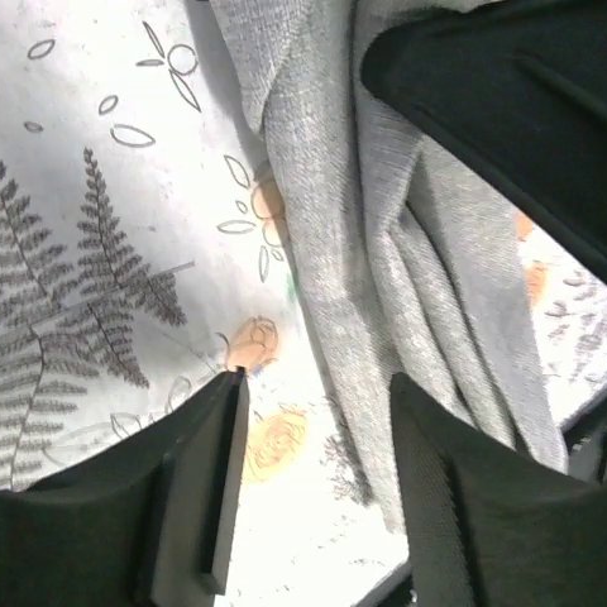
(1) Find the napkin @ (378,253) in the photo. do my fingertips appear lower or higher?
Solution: Lower.
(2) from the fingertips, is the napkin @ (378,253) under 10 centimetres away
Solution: Yes.
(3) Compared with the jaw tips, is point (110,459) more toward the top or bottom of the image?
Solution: Bottom.
